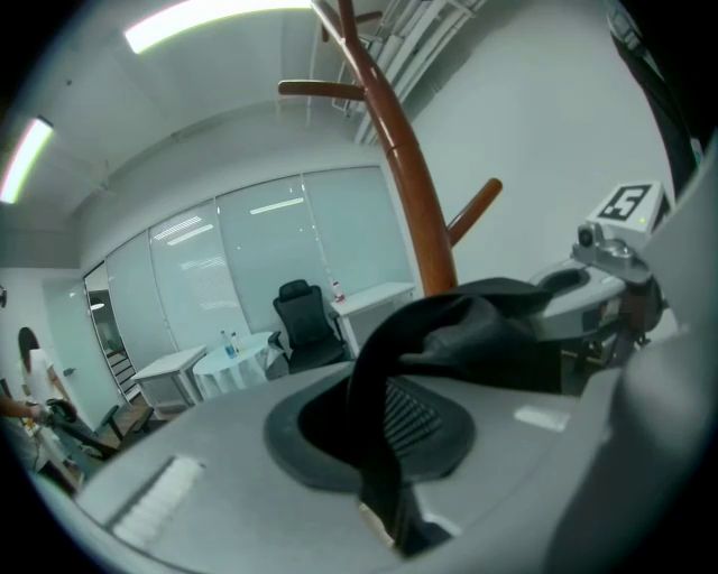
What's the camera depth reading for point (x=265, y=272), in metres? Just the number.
1.75
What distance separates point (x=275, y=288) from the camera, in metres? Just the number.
1.80
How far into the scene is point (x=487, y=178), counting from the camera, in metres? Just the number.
1.17
